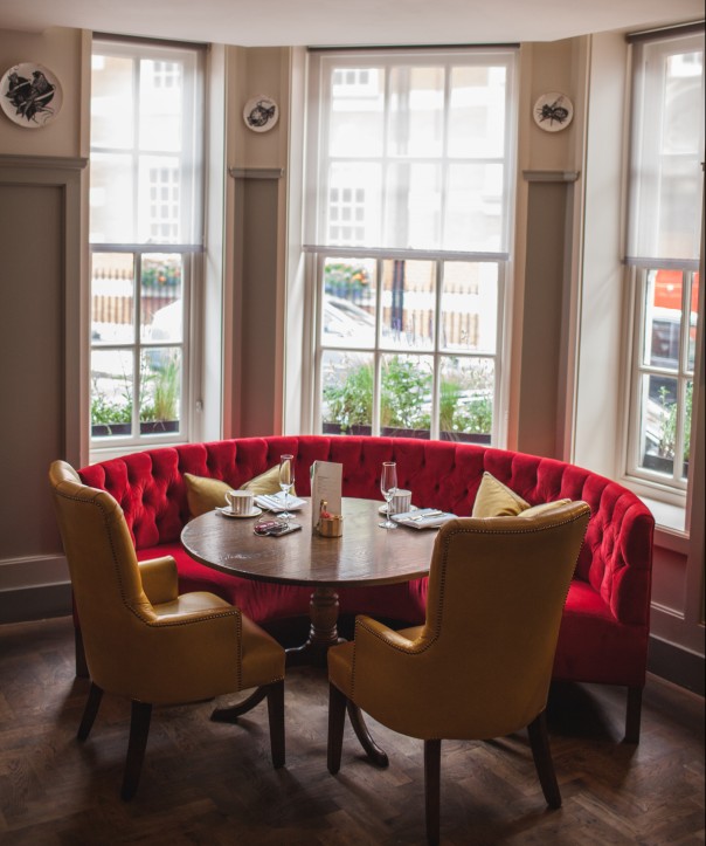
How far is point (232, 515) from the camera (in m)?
3.98
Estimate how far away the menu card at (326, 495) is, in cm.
372.5
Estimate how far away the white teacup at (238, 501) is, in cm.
397.7
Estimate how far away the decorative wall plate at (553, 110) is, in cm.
476.2
